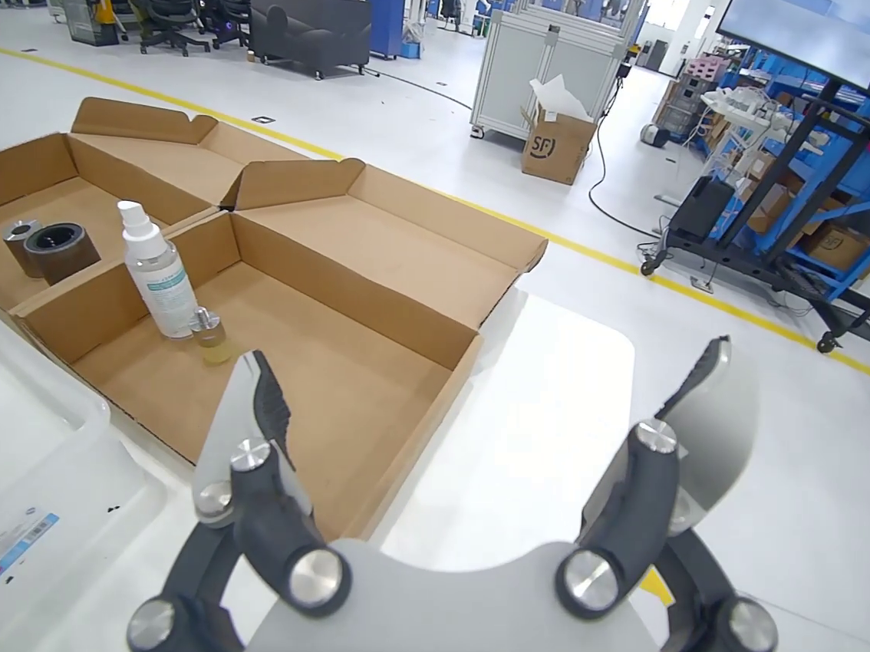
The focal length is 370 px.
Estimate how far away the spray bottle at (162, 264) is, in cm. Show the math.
Actual size ≈ 4.2 cm
Opposite edges: (132, 278), (180, 257)
Apparent size = √((180 - 132)² + (278 - 257)²) = 52 px
Depth = focal length × actual size / apparent size = 370 × 4.2 / 52 = 29.9 cm
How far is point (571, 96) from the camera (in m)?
2.082
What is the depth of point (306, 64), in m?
3.003
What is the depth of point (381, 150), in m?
2.203
